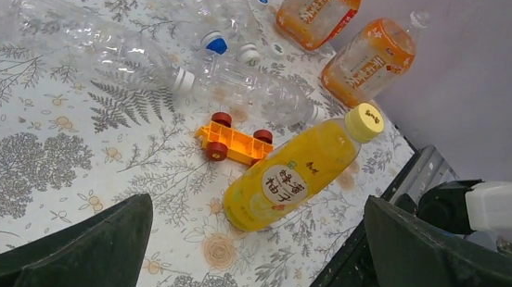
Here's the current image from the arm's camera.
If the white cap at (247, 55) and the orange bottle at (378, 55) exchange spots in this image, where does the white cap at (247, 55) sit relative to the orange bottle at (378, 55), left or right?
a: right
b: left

a

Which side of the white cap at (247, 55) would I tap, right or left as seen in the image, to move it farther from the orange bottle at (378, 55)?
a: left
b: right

b

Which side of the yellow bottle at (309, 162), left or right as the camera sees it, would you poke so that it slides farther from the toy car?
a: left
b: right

a

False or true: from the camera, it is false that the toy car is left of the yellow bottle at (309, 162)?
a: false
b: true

a

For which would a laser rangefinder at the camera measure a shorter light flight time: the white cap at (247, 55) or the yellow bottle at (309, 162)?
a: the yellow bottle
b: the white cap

a

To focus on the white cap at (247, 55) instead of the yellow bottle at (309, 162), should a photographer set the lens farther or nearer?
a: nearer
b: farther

b

